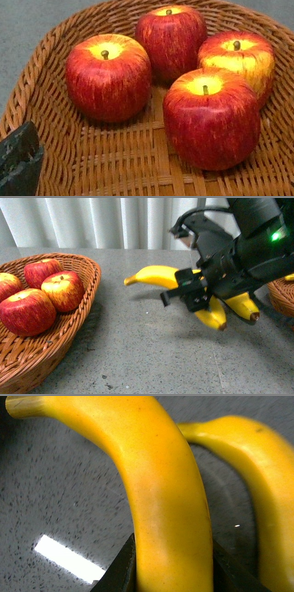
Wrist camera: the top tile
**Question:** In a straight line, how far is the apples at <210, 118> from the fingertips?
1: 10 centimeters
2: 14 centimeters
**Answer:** 2

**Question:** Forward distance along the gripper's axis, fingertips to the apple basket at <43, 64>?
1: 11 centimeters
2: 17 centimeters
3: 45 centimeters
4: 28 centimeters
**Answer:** 2

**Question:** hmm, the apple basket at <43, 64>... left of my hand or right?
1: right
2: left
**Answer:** 2

